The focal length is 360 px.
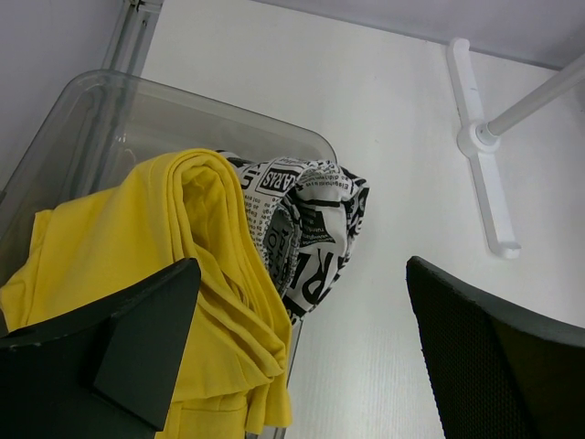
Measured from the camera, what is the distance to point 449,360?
0.348ft

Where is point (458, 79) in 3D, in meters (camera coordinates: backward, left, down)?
(-0.574, -0.261, -0.229)

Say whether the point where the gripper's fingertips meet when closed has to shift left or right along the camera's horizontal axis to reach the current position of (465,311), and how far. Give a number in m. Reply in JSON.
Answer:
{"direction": "right", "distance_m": 0.044}

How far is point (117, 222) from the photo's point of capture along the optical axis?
0.929ft

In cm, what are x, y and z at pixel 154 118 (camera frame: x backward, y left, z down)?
(-42.8, 17.3, -12.3)

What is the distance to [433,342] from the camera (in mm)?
118

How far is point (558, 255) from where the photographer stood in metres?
0.519

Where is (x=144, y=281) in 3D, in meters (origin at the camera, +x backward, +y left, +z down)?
(-0.116, 0.050, 0.020)

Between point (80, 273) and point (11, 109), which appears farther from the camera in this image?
point (11, 109)

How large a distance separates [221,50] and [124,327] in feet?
1.743

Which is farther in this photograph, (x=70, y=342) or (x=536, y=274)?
(x=536, y=274)

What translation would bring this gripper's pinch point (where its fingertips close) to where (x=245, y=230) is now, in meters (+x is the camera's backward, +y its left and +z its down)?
(-0.150, 0.044, -0.010)

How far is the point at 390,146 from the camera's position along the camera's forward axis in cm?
53.1

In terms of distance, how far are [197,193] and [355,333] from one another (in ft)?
0.856

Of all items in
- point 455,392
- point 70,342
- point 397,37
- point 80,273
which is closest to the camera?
point 70,342

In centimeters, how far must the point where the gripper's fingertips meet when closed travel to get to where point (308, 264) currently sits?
19.8

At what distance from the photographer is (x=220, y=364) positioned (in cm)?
29.6

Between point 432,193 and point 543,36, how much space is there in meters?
0.373

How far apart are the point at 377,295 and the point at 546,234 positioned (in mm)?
288

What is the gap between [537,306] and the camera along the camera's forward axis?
0.488 m

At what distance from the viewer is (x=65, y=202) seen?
374 millimetres

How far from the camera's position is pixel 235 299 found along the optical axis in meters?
0.280

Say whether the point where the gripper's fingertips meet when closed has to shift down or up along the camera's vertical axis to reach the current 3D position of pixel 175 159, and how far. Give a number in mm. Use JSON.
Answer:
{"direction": "up", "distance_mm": 64}

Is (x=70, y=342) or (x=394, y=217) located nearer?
(x=70, y=342)

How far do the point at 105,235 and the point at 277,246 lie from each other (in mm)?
154

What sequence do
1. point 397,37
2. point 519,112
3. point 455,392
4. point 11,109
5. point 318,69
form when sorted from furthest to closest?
point 397,37 → point 318,69 → point 519,112 → point 11,109 → point 455,392

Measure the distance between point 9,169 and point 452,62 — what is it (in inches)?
25.03
